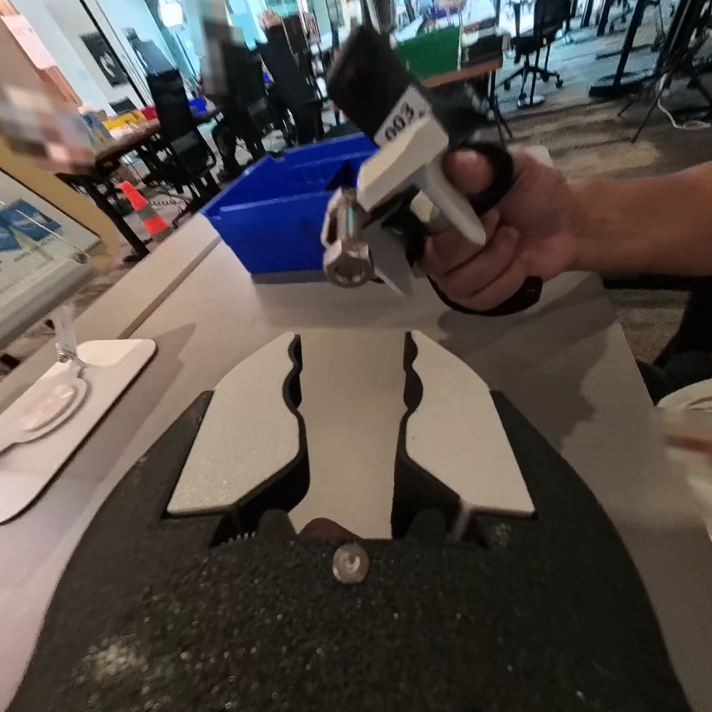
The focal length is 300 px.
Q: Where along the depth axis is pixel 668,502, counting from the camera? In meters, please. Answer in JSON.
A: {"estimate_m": 0.169}
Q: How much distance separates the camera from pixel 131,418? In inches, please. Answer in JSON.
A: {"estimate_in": 12.5}
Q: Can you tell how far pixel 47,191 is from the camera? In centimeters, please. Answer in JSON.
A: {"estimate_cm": 30.4}
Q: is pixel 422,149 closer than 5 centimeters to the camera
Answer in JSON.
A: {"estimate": false}
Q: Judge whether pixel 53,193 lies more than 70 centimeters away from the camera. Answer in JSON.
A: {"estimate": false}
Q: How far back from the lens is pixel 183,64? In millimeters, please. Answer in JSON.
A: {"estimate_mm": 4517}
